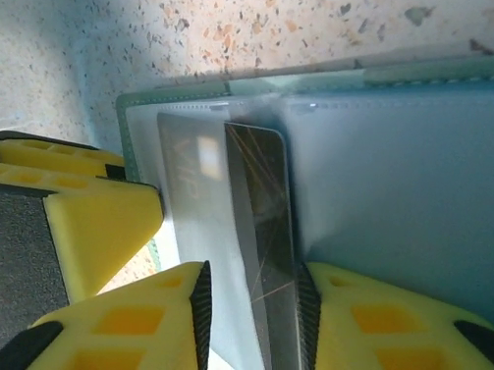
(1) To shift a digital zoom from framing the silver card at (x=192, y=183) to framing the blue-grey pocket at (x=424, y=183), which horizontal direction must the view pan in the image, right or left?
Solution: right
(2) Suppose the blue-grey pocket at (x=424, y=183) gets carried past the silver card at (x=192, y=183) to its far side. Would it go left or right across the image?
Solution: left
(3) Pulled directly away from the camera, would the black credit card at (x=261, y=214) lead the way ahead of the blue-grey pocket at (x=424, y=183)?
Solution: yes
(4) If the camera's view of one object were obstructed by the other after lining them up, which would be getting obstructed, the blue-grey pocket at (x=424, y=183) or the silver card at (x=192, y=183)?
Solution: the silver card
